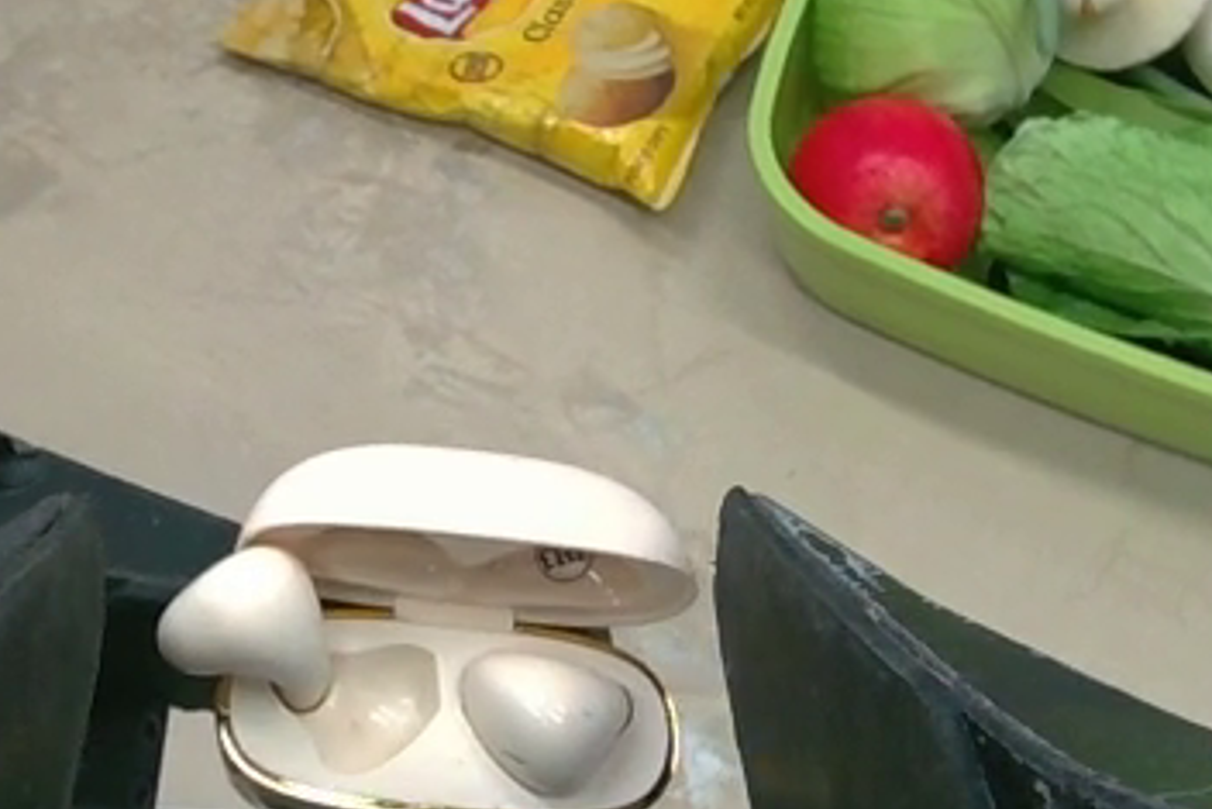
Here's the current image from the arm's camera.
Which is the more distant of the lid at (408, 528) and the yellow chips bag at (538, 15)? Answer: yellow chips bag
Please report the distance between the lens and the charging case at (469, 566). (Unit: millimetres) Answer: 158
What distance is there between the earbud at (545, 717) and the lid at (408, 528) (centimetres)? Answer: 2.6
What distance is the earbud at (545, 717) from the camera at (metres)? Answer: 0.149
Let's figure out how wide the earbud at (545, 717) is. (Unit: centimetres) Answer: 1.8
